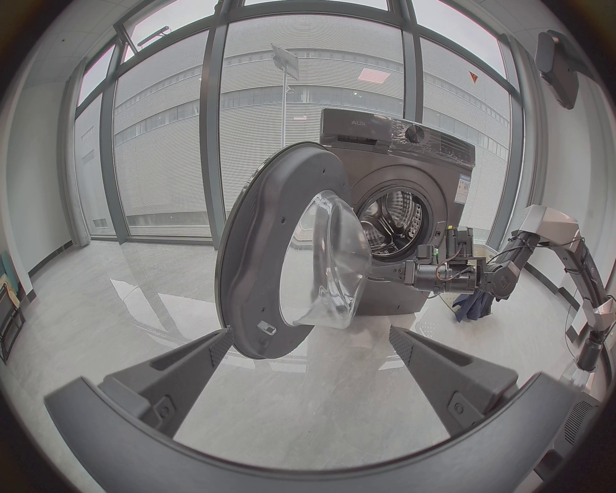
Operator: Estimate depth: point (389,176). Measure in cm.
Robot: The depth is 48.1 cm.
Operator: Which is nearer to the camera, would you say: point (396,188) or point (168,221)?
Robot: Point (396,188).
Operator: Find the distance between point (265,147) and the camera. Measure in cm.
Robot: That's 109.8 cm.
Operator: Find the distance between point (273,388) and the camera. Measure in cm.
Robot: Roughly 46.1 cm from the viewpoint.
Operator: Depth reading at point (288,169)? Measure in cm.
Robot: It's about 19.2 cm away.
